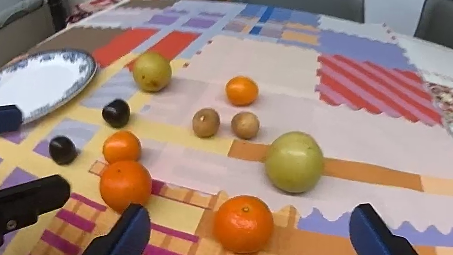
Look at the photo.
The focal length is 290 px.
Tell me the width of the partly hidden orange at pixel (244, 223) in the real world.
1.5 inches
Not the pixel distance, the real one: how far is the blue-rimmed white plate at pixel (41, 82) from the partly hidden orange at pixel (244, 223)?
14.3 inches
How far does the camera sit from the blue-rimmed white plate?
13.4 inches
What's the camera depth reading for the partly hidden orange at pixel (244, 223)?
6.9 inches
